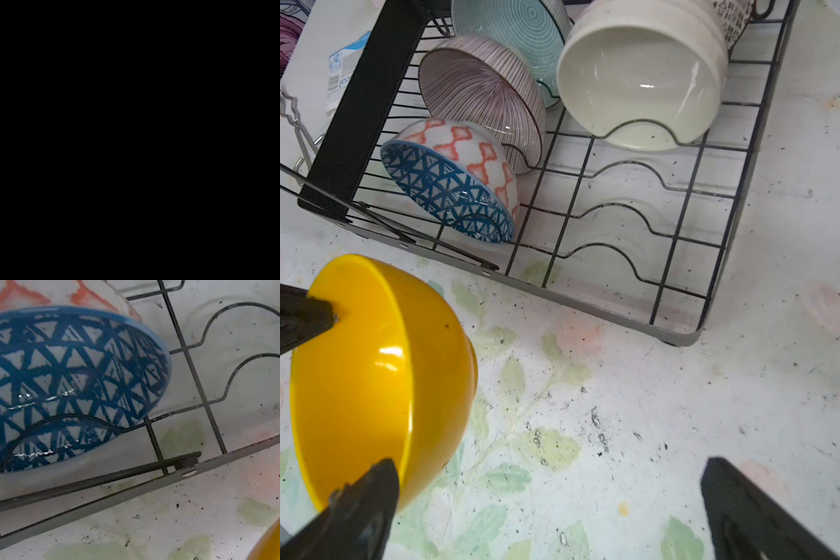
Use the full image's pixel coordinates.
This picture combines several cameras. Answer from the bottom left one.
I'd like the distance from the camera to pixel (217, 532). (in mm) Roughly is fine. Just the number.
233
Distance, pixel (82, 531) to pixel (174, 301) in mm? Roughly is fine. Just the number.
151
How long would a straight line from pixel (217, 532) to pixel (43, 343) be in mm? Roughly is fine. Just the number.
140
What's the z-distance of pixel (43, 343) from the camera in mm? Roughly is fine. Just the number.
217
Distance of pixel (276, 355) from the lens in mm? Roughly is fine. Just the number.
261
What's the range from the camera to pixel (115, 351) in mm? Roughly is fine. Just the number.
211
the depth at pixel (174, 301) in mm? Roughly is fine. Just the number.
268
